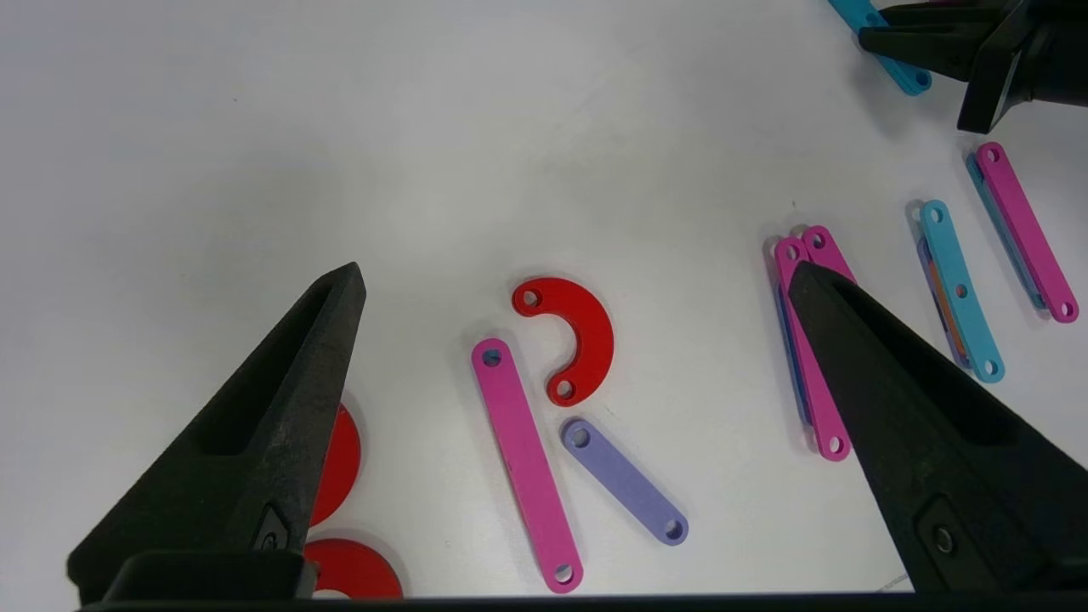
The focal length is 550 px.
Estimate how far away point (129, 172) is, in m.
0.258
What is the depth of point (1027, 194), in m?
0.373
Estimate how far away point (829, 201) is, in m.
0.338
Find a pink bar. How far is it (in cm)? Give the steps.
Location: (493, 359)
Endpoints: (507, 472), (547, 459)
Size in the image = sqrt((547 - 507)^2 + (472 - 459)^2) = 42 px
Actual size: about 2.1 cm
Distance = focal length * actual size / size in the image = 550 * 2.1 / 42 = 27.5 cm
